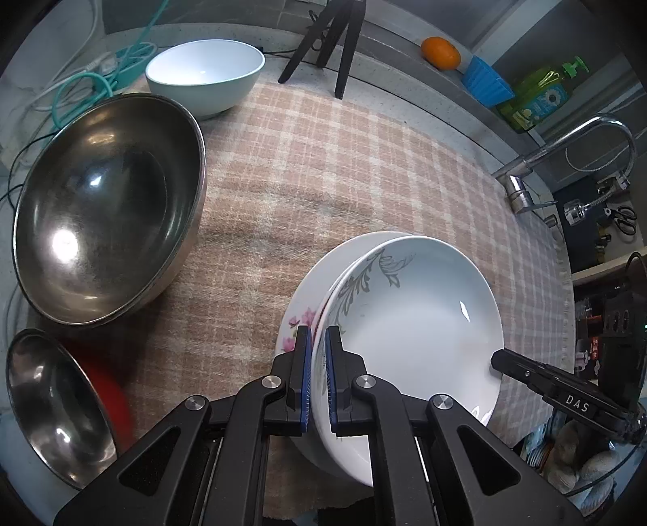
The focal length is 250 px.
Prompt: Which is closer to where the photo was taken from, point (384,165) or point (316,285)?
a. point (384,165)
b. point (316,285)
Response: b

Prompt: depth from camera for point (420,264)
a. 177 mm
b. 64 mm
c. 106 mm
d. 38 mm
Response: a

Prompt: Is distance camera to point (257,61) smaller than 300 mm?
a. No
b. Yes
Response: b

Prompt: How far is it from point (267,268) over to point (316,285)?
a. 76 mm
b. 43 mm
Response: b

Prompt: Camera distance of point (223,287)?
a. 234 mm
b. 165 mm
c. 117 mm
Response: b

Prompt: Tell me the distance between the camera and point (199,265).
a. 105 mm
b. 68 mm
c. 163 mm
d. 252 mm
Response: c

Prompt: Measure how far point (257,61) and point (420,264) are from each other.
a. 231 mm
b. 502 mm
c. 1089 mm
d. 106 mm
Response: a

